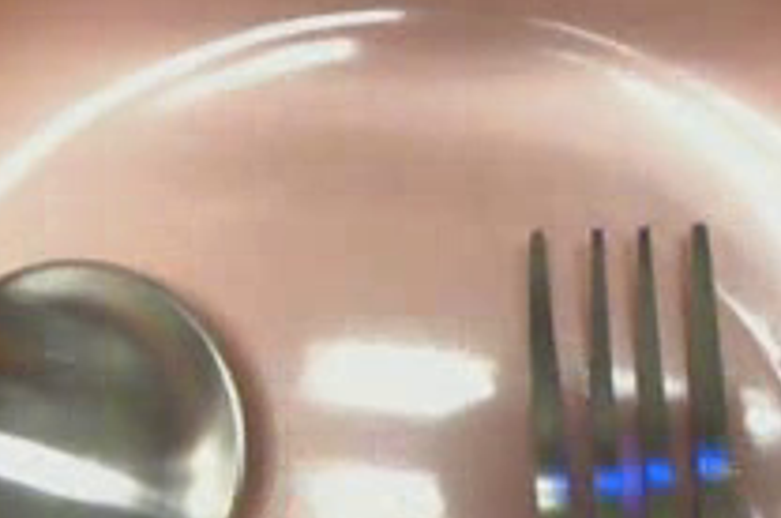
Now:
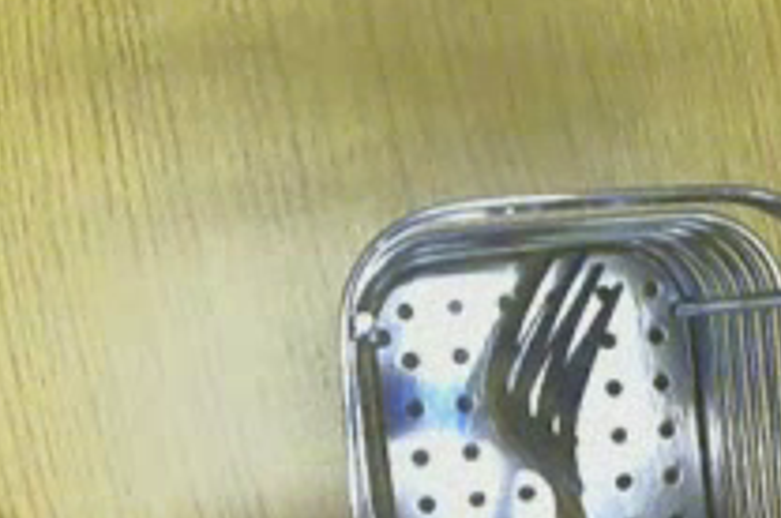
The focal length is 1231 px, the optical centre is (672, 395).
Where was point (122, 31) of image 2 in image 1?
out of view
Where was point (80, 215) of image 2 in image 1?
out of view
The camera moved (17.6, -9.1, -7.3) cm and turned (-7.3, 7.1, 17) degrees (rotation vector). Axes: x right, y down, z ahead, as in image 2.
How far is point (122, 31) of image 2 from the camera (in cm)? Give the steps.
Match in image 1: out of view, so can't triangulate
Depth by eye ≈ 25.7 cm
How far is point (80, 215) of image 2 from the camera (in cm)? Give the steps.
Match in image 1: out of view, so can't triangulate
Depth by eye ≈ 25.5 cm
